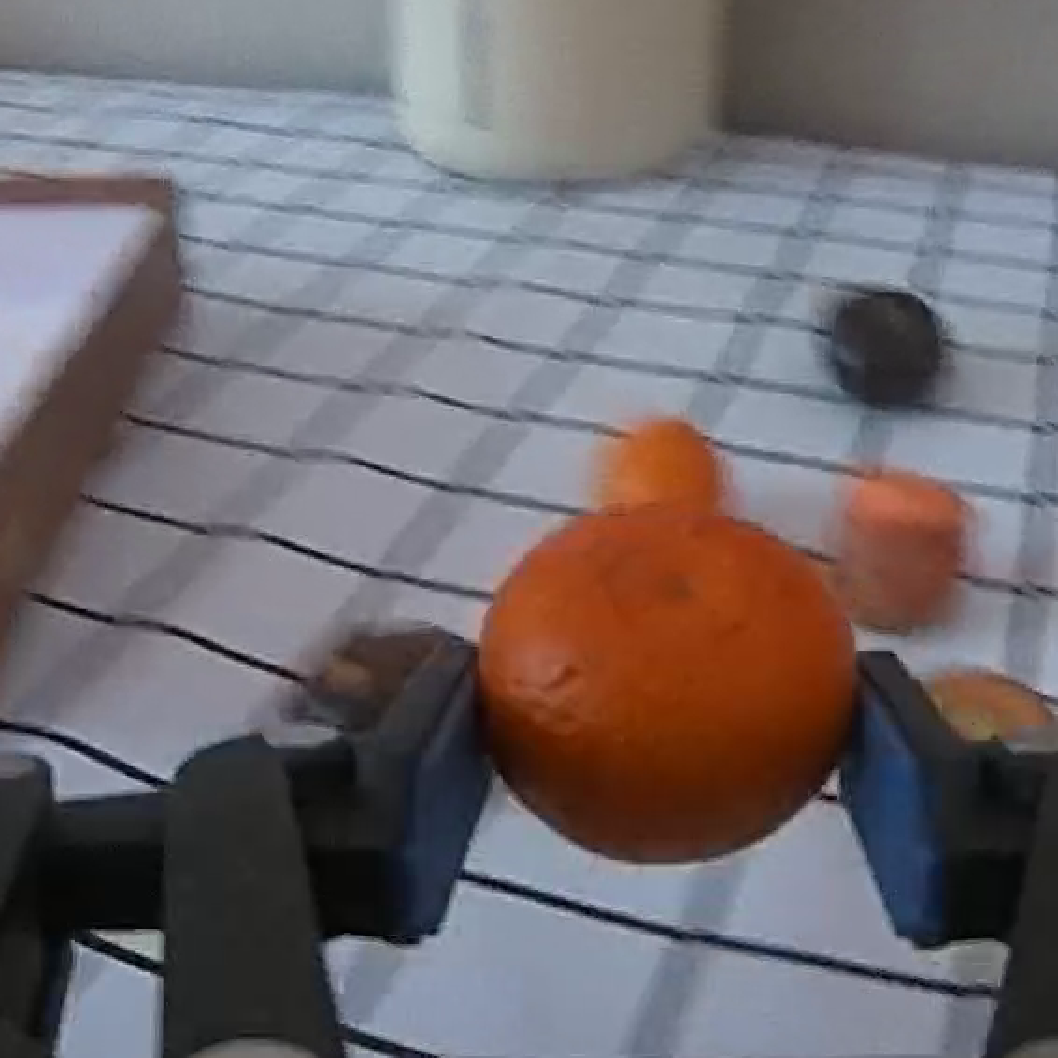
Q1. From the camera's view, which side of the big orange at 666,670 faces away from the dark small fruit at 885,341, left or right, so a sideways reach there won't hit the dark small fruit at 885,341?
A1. left

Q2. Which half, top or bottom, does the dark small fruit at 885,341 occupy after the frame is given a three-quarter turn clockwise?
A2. top

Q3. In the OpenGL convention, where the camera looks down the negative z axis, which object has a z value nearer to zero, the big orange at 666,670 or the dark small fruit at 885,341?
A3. the big orange

